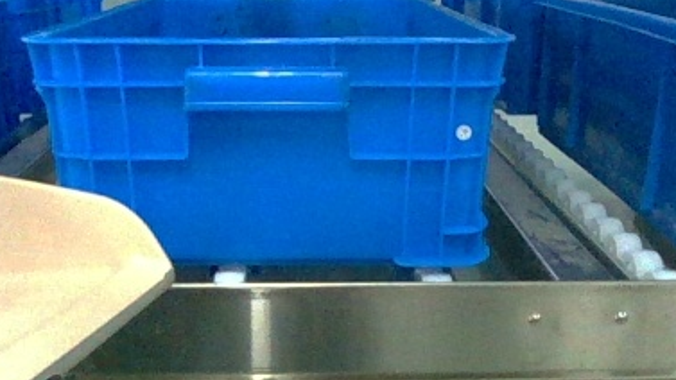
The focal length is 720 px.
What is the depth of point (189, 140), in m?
0.474
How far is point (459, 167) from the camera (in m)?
0.475
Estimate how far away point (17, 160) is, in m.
0.730
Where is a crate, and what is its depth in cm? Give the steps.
Position in the image: (305, 126)
Edge pixels: (51, 123), (489, 130)
Size in pixels = sqrt((489 - 51)**2 + (130 - 123)**2) = 438 px
True size ~ 29.3 cm
Depth = focal length * true size / size in pixels = 720 * 29.3 / 438 = 48.2 cm
